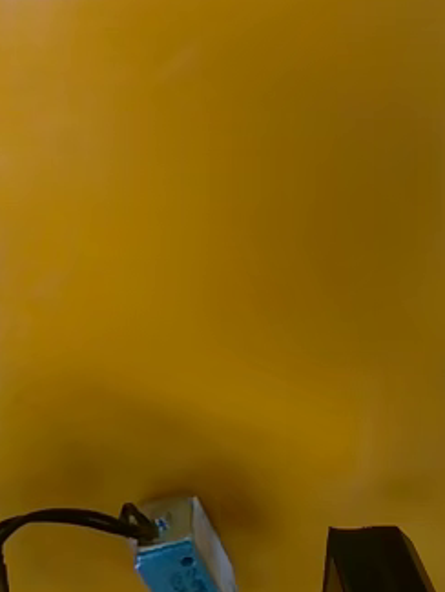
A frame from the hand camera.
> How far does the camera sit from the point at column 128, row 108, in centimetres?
8.7 cm
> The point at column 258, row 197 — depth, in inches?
3.7 in
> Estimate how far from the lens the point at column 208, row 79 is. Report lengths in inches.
3.4 in
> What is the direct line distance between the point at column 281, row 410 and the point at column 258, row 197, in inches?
1.4 in
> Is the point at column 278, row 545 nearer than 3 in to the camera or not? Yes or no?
no
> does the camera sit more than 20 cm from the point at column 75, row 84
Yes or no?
no
